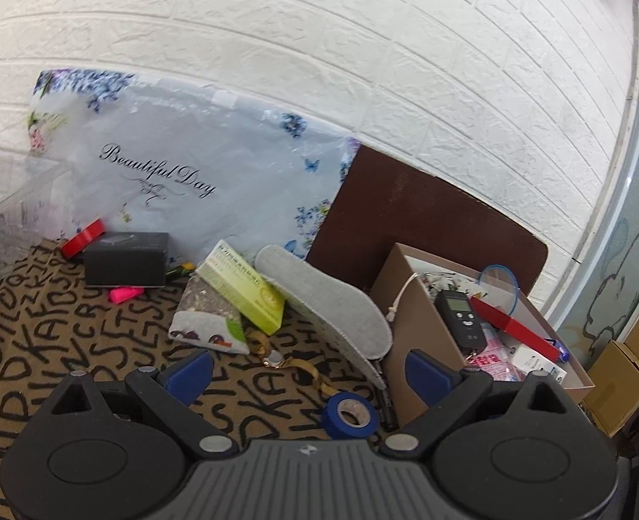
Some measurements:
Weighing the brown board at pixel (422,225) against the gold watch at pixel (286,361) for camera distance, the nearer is the gold watch.
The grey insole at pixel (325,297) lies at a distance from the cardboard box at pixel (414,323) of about 12.6cm.
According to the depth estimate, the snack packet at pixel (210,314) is 30.7cm from the camera.
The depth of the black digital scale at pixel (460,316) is 32.8cm.
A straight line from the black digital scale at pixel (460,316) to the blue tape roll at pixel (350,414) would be 16.2cm long.
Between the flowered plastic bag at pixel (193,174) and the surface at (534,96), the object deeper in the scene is the surface at (534,96).
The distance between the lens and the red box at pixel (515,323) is 31.8cm.
